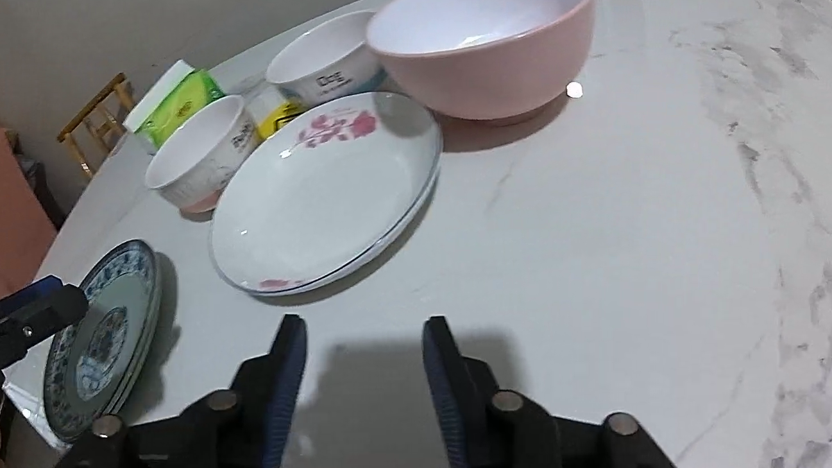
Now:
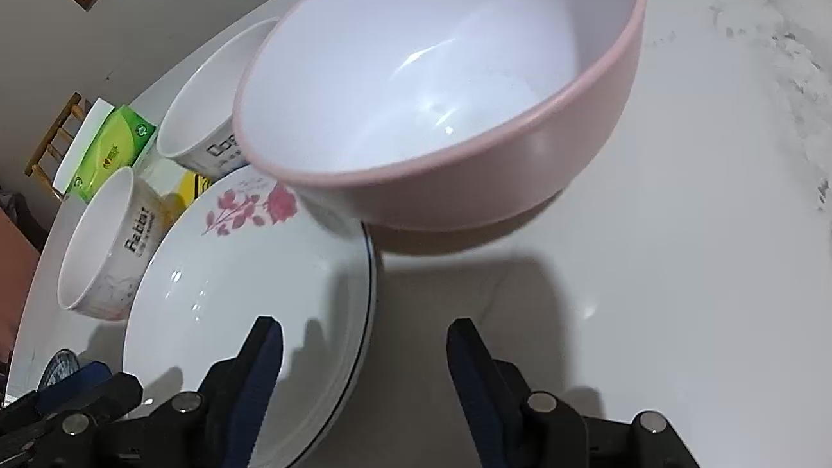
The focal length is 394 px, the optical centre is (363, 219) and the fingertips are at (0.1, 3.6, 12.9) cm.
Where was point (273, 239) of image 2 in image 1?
[352, 151]
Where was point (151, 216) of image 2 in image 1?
[253, 127]
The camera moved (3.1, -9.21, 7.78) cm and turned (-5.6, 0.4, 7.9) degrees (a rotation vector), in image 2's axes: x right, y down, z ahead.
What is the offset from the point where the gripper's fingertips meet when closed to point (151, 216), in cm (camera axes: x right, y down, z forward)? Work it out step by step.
Same point in image 1: (253, 127)
Lens distortion: significant, but it mostly cancels in the depth
Without the rotation = (253, 127) rotated by (5.6, -0.4, -7.9) degrees = (232, 102)
Shift in y = 102 - 216 = -114 px
Pixels from centre = 102 - 219 = -117 px
Depth = (focal length × move down - pixels from centre × move ahead) / shift = (394 × (-9.21) - (-117) × 7.78) / (-114) = (-3628.74 - (-910.26)) / (-114) = -2718.48 / (-114) = 23.8 cm
Right of the camera ≈ -14.3 cm
Down from the camera ≈ -0.2 cm
Offset = (right, down, depth) - fingertips = (-14.3, -0.2, 23.8) - (0.1, 3.6, 12.9) = (-14.4, -3.8, 10.9) cm
Would the fingertips close on that exact spot? no
